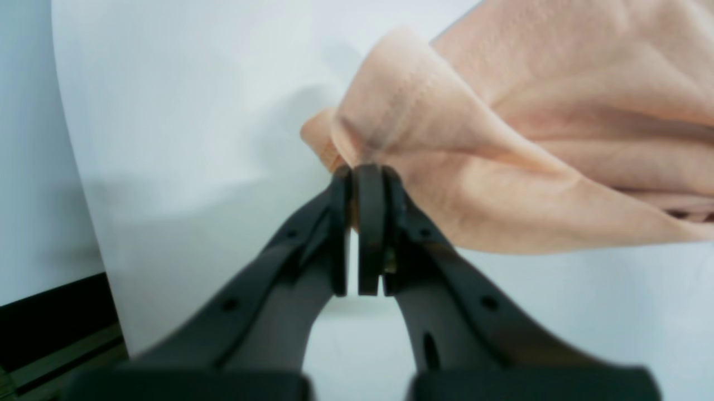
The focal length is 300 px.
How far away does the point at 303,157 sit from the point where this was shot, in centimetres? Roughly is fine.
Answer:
17 cm.
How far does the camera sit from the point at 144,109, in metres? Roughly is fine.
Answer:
0.18 m.
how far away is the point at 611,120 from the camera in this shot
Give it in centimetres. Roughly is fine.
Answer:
13 cm.
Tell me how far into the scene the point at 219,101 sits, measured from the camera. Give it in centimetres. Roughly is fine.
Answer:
17 cm.
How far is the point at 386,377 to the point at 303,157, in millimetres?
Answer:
139 mm.
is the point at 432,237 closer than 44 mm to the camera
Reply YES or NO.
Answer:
NO.
